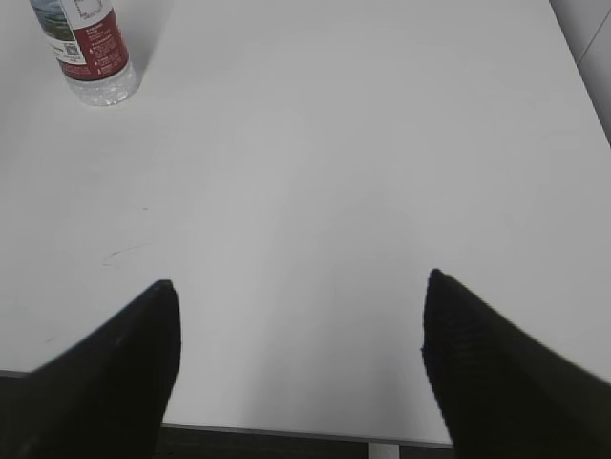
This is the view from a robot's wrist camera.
[request] Forward gap along the tool axis between gripper tips and the bottle near (x=91, y=48)?
a) 18 centimetres b) 34 centimetres
[reply] b
[request] Checking alignment with the bottle near (x=91, y=48): does the arm go left or right?
a) left b) right
[reply] a
